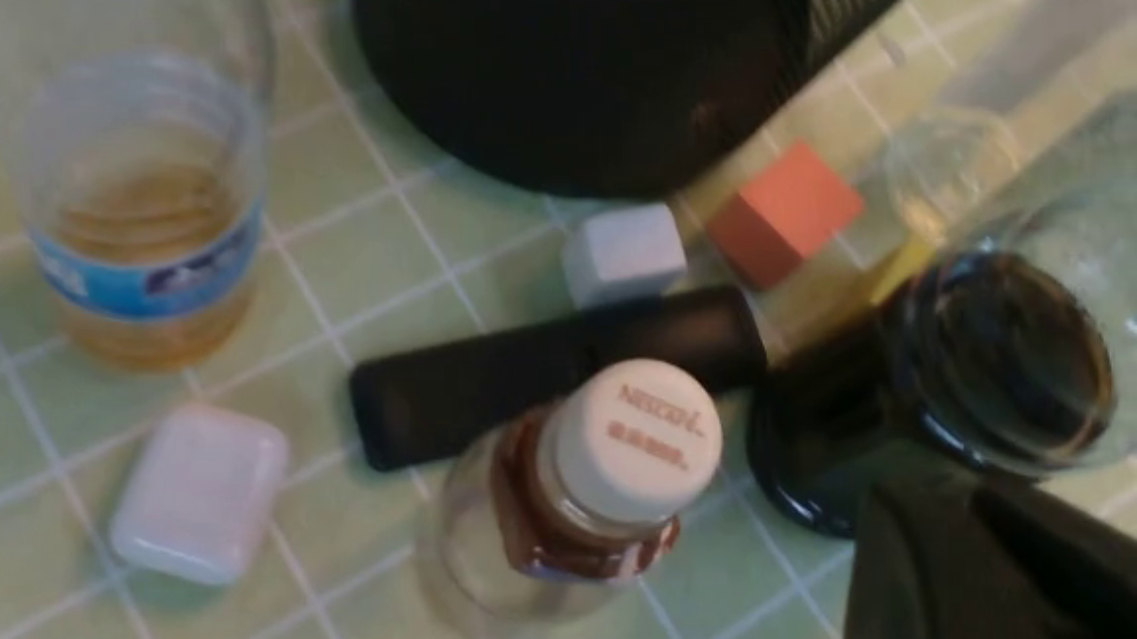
in the photo, does the orange cube near (789, 212) have to go down or up to get to the bottle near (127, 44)?
up
The orange cube near (789, 212) is staying where it is; to get the wide white cap near (635, 438) there, must it go farther from the camera or closer to it?
farther
The bottle stays put while the orange cube near (789, 212) is moved to it. Is that move closer to the camera or farther from the camera?
closer
In the photo, is the bottle right or left of the orange cube near (789, 212)?
left
If the bottle stays put, which way does the wide white cap near (635, 438) go to reach it, right or left?
left
